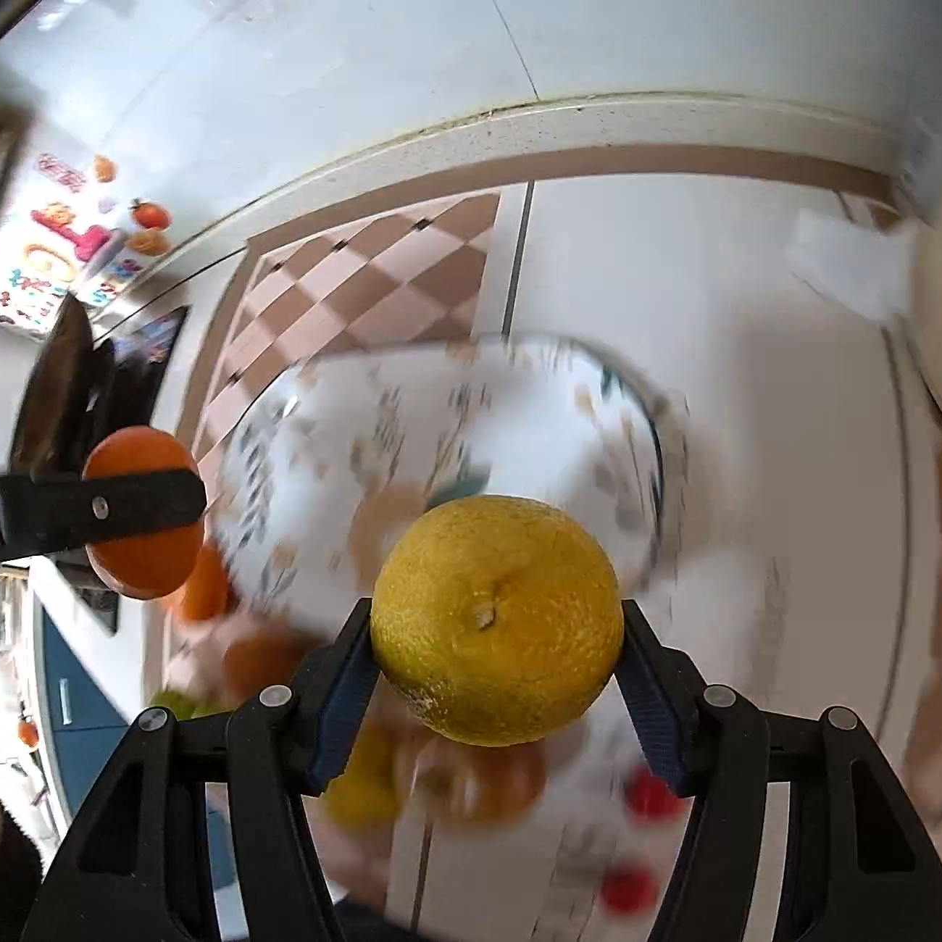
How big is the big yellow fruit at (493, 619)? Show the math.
Physical span ≈ 5.4 cm
Edge pixels: (372, 640), (619, 599)
Span in the image = √((619 − 372)² + (640 − 599)²) = 250 px
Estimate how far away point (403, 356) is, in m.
0.233
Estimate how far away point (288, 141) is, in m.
0.264
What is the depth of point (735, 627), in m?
0.172
